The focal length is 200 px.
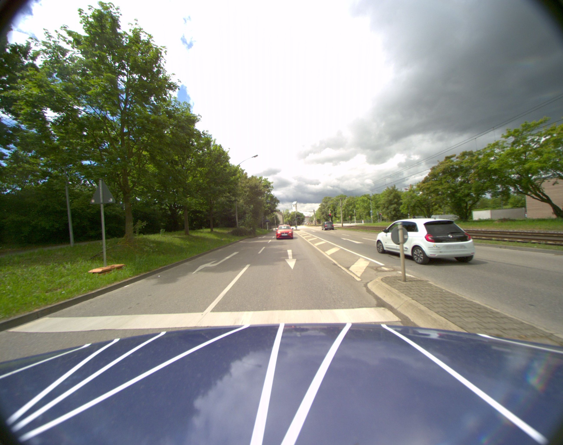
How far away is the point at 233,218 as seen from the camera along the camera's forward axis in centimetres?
2642

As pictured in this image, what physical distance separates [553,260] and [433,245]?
15.6 feet

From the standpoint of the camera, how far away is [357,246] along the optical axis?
1248 centimetres

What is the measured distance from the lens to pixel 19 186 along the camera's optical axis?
15441 mm

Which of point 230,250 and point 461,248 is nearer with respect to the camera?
point 461,248

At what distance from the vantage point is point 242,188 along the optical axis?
27.4 metres

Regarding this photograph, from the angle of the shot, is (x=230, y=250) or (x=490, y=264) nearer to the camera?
(x=490, y=264)

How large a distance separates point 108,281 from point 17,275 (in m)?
2.82

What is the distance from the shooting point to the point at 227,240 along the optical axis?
18504mm

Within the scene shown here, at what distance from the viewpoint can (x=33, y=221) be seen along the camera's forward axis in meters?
11.3

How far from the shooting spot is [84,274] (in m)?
6.06

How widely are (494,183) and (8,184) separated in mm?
41143

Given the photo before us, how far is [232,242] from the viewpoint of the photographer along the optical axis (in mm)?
17409

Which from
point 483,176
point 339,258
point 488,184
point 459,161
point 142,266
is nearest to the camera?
point 142,266

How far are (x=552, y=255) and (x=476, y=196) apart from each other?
20.3m

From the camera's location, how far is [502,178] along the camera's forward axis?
18.9 m

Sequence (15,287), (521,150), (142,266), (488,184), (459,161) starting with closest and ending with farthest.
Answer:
(15,287) < (142,266) < (521,150) < (488,184) < (459,161)

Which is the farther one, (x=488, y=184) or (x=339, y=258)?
(x=488, y=184)

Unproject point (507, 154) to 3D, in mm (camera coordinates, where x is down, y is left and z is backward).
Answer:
(-5558, -17774, -15615)

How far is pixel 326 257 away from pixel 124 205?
10.3 meters

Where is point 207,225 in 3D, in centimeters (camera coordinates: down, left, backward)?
(18, 1442, -3820)

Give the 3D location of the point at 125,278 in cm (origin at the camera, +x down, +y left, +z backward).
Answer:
(162, 475, -600)

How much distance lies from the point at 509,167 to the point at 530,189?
382cm
